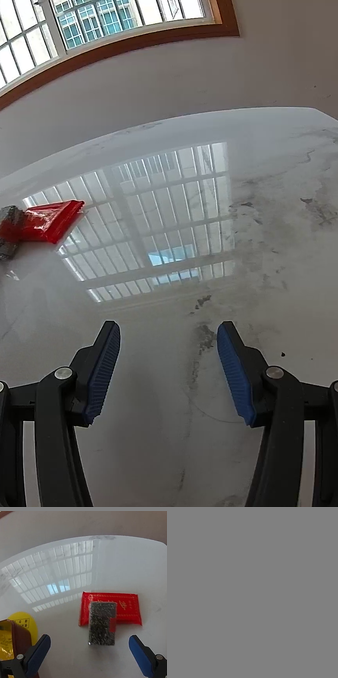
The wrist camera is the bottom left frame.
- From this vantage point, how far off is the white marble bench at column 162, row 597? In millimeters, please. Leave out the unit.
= 192
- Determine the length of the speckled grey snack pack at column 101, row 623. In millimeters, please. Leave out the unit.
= 56
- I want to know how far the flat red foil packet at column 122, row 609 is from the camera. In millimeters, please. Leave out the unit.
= 159
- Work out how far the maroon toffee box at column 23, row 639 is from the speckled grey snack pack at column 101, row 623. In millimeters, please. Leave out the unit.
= 114
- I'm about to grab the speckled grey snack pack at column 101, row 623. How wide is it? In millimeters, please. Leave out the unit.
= 35
